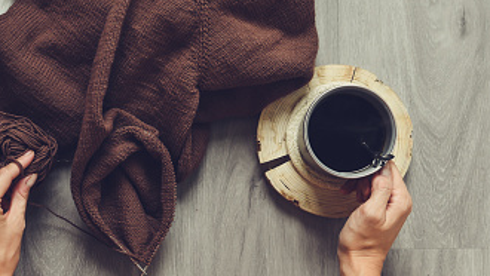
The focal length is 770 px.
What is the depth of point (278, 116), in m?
0.744
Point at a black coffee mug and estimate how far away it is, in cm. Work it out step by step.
Position in the image: (348, 132)
Edge pixels: (299, 147), (392, 116)
Apparent size = √((392 − 299)² + (147 − 116)²) = 98 px
Physical size ≈ 8.9 cm
Depth = focal length × physical size ÷ apparent size = 770 × 8.9 ÷ 98 = 69.9 cm
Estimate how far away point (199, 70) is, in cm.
71.3
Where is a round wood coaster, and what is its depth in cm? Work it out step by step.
Position in the image: (288, 152)
Edge pixels: (273, 187), (383, 83)
Apparent size = √((383 − 273)² + (187 − 83)²) = 151 px
Physical size ≈ 14.5 cm
Depth = focal length × physical size ÷ apparent size = 770 × 14.5 ÷ 151 = 73.9 cm
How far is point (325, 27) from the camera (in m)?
0.772
